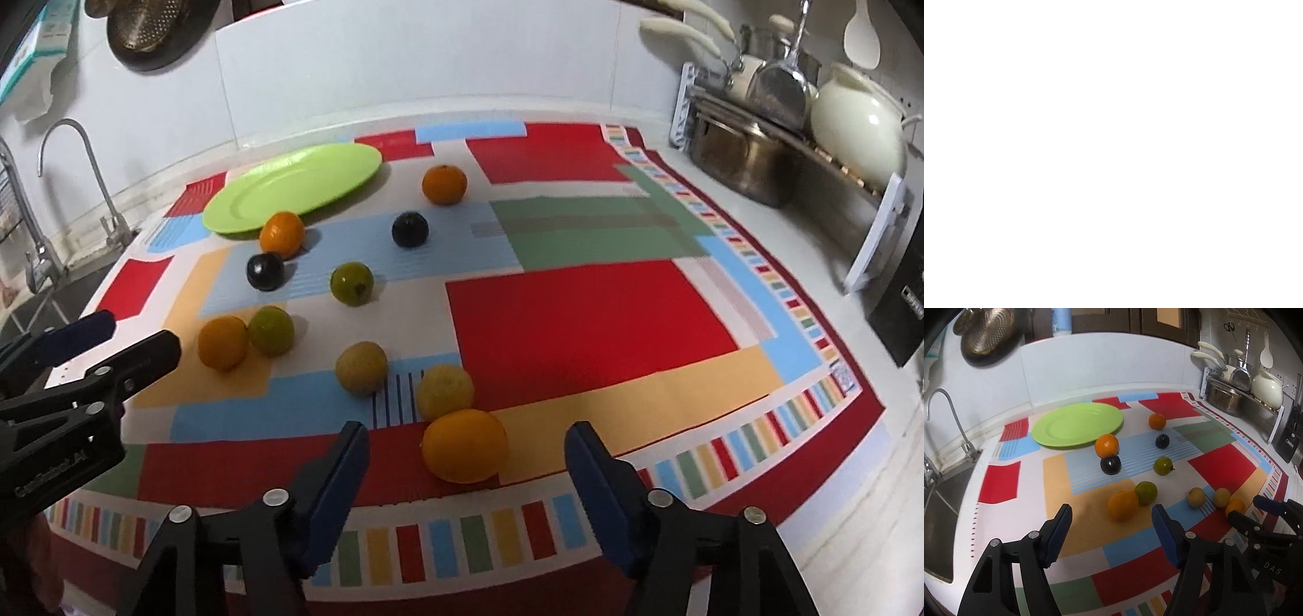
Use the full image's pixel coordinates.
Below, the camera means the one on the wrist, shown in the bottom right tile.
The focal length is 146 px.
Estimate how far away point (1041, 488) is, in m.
0.202
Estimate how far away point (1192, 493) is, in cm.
16.4
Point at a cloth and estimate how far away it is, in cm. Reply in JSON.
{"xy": [1002, 481], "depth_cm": 20.9}
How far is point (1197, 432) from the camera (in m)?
0.309
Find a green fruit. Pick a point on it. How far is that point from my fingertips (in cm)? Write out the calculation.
Where the fingertips would meet: pixel (1111, 506), depth ≈ 13.1 cm
Green fruit: pixel (1146, 496), depth ≈ 16.7 cm
Ahead = object depth - fingertip depth = 16.7 - 13.1 = 3.6 cm
Right of the fingertips ≈ 4.1 cm
Down from the fingertips ≈ -0.2 cm
Straight-line distance = √(ahead² + right² + down²) = √(3.6² + 4.1² + (-0.2)²) = 5.5 cm
